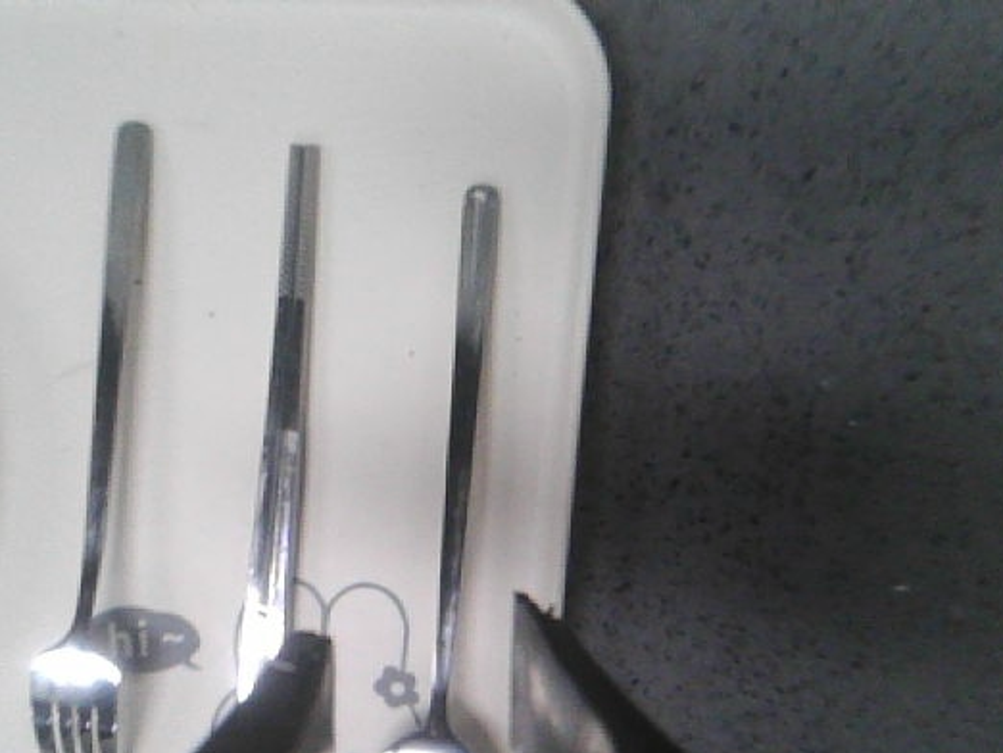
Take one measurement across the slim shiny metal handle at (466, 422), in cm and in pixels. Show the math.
Actual size: about 14.1 cm
Endpoints: (446, 729), (483, 187)
Size in the image = sqrt((483 - 446)^2 + (729 - 187)^2) = 543 px
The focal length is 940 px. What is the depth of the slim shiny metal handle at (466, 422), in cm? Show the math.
Depth = focal length * actual size / size in the image = 940 * 14.1 / 543 = 24.4 cm
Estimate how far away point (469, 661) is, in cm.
24.9
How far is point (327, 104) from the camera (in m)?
0.251
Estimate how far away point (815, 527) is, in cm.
24.0
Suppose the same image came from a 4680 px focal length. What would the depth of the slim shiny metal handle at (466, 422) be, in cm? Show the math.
Depth = focal length * actual size / size in the image = 4680 * 14.1 / 543 = 121.5 cm
